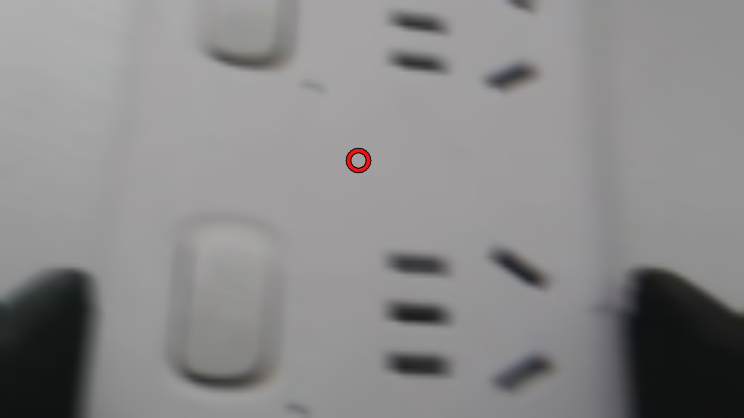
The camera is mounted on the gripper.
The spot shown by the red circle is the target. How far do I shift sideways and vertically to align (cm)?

left by 0.1 centimeters / up by 2.8 centimeters

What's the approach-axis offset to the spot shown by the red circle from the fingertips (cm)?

0.7 centimeters

